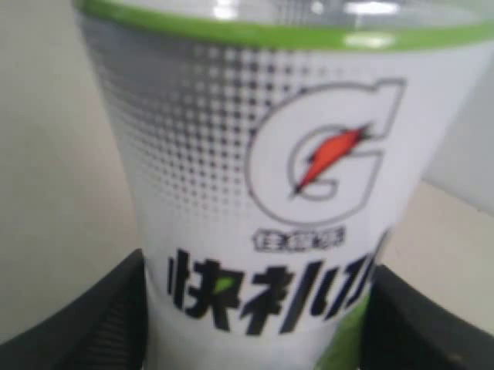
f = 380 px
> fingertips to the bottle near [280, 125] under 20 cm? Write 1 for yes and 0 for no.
1
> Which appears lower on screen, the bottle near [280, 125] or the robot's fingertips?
the robot's fingertips
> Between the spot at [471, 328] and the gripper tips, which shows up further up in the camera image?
the gripper tips
